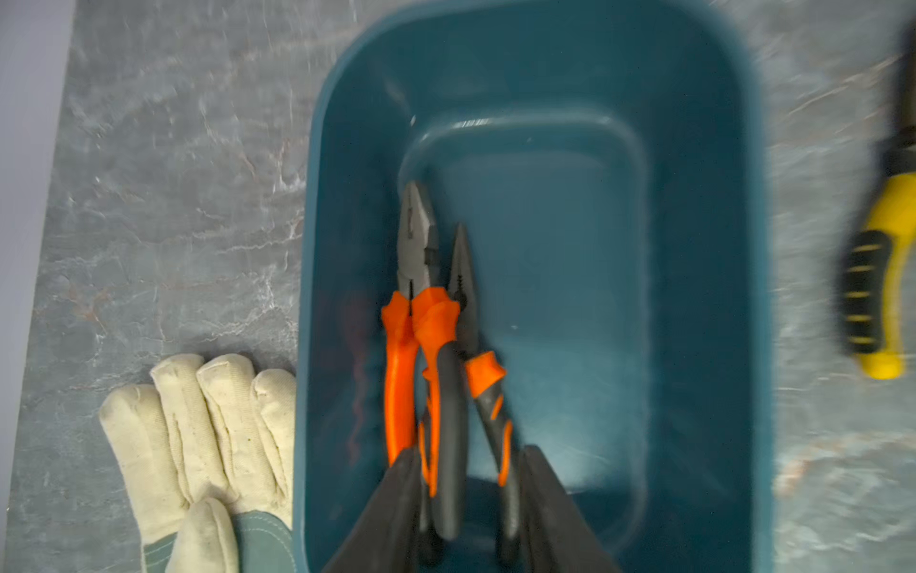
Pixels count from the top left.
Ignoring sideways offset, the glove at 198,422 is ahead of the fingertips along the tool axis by 8 centimeters.
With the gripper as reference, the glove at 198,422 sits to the left.
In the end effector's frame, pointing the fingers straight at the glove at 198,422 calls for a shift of 16 centimeters to the left and 7 centimeters down.
